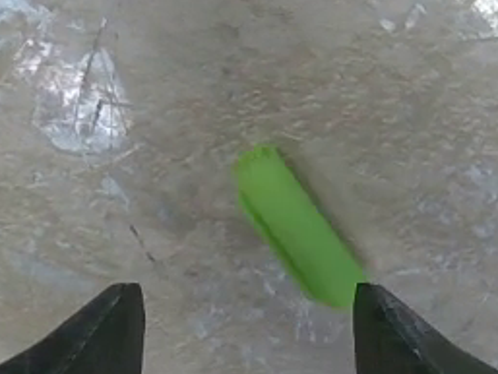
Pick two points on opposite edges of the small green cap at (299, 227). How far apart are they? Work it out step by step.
Physical span ≈ 1.4 cm
Endpoints: (274, 247), (320, 212)
Span in pixels = √((320 - 274)² + (247 - 212)²) = 58 px
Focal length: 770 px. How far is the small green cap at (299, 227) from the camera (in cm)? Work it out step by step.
Distance = focal length × physical span / span in pixels = 770 × 1.4 / 58 = 18.6 cm
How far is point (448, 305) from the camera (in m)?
0.186
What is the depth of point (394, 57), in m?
0.163
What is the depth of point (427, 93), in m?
0.166
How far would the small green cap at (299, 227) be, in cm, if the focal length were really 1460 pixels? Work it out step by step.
Distance = focal length × physical span / span in pixels = 1460 × 1.4 / 58 = 35.2 cm
